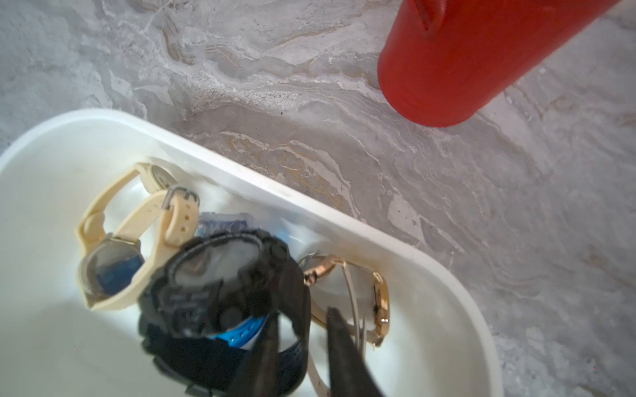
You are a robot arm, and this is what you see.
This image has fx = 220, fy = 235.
If a horizontal line swept up the image from its bottom edge, which would it touch first, the red pen cup at 464,62 or the chunky black digital watch at 213,275? -> the chunky black digital watch
With x increasing to the right across the image, is the x-coordinate of the chunky black digital watch at 213,275 less than that of the red pen cup at 464,62? -> yes
If the image were flipped left-to-right, on which side of the chunky black digital watch at 213,275 would the red pen cup at 464,62 be, right or left? -> left
Scanning the photo from top to bottom, which of the red pen cup at 464,62 or the chunky black digital watch at 213,275 would you reach last? -> the chunky black digital watch
